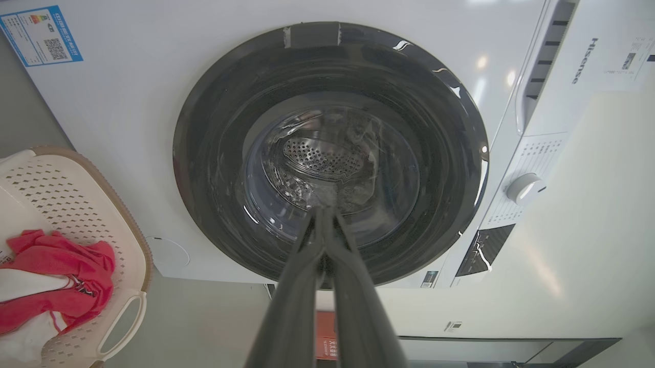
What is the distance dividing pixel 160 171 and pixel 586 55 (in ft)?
2.081

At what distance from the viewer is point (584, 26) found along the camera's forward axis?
0.853ft

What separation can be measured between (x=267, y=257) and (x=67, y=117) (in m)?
0.406

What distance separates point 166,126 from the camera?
37.3cm

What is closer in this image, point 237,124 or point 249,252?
point 237,124

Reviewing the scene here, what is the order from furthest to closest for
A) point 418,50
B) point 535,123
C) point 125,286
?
point 125,286 → point 535,123 → point 418,50

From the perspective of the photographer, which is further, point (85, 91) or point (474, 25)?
point (85, 91)

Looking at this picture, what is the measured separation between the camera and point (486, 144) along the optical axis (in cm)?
31.9

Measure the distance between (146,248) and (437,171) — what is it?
520mm

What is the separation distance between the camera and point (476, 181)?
34.9 centimetres

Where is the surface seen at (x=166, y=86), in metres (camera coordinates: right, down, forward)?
(-0.220, -0.125, 0.336)

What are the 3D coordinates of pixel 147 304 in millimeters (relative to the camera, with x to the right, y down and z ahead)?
(-437, 316, 588)

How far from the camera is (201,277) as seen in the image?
612mm

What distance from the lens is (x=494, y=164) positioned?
37.5cm

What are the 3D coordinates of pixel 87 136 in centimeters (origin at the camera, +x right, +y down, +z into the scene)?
(-39.3, -6.6, 39.2)

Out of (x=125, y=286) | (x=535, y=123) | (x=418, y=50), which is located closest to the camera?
(x=418, y=50)

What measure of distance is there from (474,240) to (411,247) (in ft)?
0.467

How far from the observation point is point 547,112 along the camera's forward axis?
322 millimetres

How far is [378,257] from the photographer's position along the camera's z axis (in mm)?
474

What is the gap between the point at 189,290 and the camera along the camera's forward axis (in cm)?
75.9

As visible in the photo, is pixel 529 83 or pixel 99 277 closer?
pixel 529 83

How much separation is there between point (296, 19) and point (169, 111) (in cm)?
22.5

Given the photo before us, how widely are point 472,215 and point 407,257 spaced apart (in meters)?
0.140
